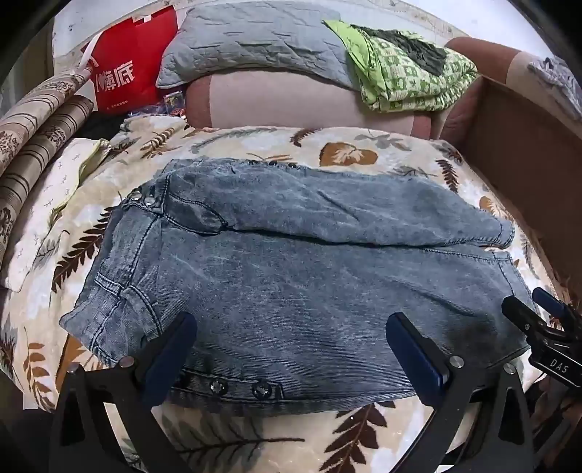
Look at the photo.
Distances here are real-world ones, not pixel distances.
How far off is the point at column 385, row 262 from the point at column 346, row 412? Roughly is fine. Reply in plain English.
They're about 6 inches apart.
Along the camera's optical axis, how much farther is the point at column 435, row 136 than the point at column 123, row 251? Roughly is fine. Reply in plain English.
By about 16 inches.
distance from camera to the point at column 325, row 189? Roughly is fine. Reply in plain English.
Close to 13 inches.
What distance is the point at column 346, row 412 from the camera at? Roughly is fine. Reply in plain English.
Depth: 5 inches.
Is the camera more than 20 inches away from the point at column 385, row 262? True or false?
False.
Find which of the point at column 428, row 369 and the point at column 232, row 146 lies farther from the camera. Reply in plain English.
I think the point at column 232, row 146.
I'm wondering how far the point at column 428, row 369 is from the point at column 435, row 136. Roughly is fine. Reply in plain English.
~32 inches
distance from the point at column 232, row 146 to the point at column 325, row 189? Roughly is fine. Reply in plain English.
Estimated: 9 inches.
